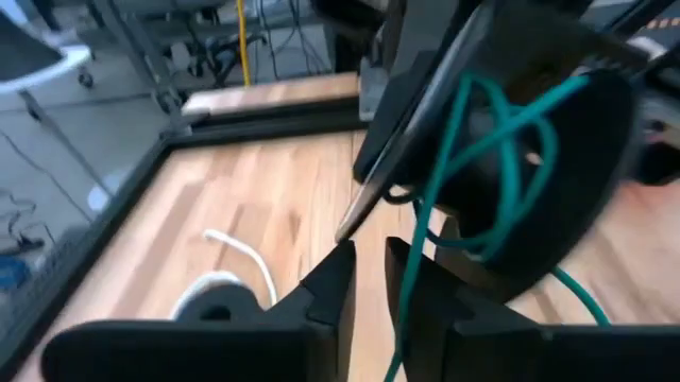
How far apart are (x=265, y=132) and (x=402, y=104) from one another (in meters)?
0.386

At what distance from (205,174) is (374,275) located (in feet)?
0.896

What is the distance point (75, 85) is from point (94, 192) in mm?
1891

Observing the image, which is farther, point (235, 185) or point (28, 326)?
point (235, 185)

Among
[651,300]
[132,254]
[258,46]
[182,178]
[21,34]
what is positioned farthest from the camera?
[258,46]

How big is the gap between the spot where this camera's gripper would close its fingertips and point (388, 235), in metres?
0.222

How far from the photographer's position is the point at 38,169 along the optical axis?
2.038 meters

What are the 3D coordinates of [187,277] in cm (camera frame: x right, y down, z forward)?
(-14.9, 8.0, 32.9)

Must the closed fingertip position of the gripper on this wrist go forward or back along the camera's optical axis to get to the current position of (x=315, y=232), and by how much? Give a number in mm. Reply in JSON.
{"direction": "forward", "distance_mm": 234}

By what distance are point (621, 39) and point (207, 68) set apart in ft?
9.531

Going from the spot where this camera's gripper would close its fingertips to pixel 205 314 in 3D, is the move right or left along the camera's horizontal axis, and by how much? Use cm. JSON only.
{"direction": "left", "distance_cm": 11.3}

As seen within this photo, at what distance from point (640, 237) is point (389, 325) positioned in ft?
0.729

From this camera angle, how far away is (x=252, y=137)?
0.480 metres

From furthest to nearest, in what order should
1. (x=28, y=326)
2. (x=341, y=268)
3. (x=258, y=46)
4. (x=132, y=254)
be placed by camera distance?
(x=258, y=46) > (x=132, y=254) > (x=28, y=326) > (x=341, y=268)

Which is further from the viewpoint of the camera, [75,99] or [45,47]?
[75,99]

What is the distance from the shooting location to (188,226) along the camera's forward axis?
0.380 metres

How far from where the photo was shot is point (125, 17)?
1.920m

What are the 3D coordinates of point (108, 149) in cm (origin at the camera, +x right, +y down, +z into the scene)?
(-141.7, -27.5, 206.7)

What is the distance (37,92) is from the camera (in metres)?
2.990

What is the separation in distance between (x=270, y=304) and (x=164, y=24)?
7.645 ft

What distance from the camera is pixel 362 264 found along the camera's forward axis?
308 mm

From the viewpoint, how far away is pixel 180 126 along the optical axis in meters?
0.511

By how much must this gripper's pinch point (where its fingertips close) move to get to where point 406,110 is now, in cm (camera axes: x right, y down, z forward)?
(1.1, -4.7, 0.6)

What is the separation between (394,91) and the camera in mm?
119

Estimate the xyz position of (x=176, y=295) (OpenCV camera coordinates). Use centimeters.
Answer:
(-15.3, 9.3, 31.5)

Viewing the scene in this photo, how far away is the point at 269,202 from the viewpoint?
0.388 m

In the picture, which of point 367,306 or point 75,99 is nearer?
point 367,306
